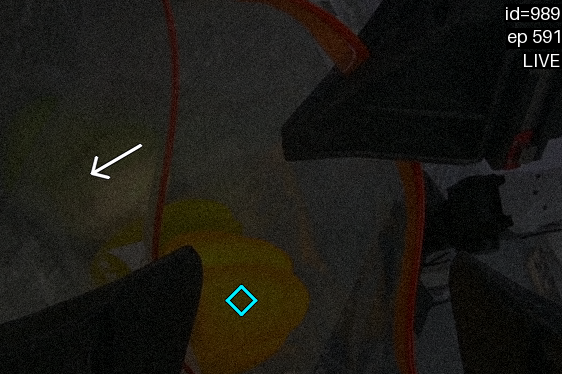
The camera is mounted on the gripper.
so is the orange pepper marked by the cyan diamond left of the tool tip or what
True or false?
true
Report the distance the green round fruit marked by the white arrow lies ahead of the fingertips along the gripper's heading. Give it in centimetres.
10.1cm
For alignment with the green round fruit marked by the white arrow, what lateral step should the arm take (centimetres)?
14.1cm to the left
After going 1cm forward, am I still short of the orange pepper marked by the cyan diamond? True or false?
true
